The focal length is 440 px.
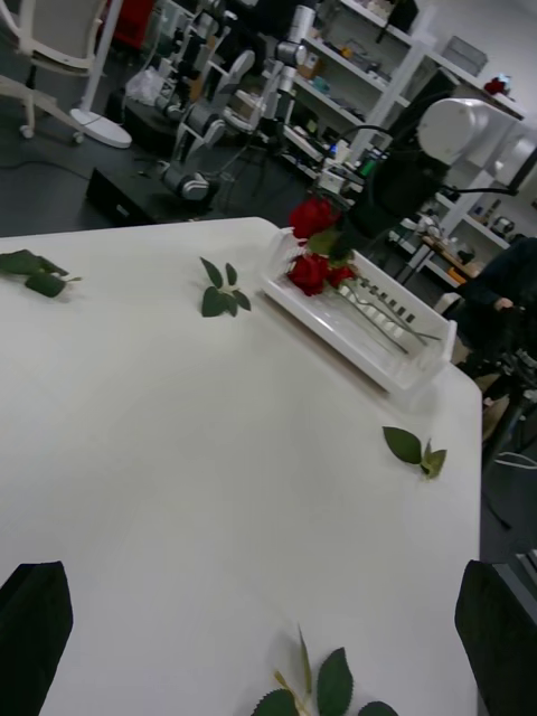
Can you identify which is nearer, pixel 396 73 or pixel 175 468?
pixel 175 468

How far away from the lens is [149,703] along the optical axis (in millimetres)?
279

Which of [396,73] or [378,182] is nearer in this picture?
[378,182]

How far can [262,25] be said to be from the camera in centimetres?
203.4

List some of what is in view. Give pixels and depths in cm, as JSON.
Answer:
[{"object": "shallow white plastic tray", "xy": [369, 337], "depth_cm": 92.0}]

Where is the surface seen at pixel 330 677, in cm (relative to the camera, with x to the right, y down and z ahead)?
(5.1, 25.4, 34.5)

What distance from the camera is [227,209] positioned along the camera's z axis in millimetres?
3426

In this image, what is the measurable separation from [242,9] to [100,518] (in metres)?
2.41

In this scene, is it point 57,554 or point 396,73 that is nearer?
point 57,554

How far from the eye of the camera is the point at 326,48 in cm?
533.5

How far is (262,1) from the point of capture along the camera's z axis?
194.0cm

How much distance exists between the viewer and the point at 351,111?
5536 mm

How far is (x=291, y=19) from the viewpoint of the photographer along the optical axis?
6.538 ft

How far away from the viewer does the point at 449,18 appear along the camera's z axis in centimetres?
480.5

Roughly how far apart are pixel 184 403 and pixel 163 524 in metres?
0.16

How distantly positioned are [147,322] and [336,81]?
6.08m

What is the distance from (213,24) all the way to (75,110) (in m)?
1.63

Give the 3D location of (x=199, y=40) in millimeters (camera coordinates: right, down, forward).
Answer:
(-348, -1669, 2277)
